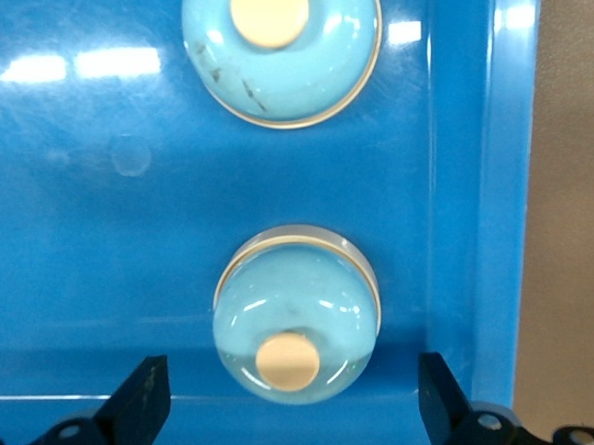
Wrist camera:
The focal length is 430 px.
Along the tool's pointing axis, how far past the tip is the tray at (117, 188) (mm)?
9 mm

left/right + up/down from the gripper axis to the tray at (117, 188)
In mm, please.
Left by 69 mm, up by 66 mm

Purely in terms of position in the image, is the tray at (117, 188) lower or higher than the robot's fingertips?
Higher

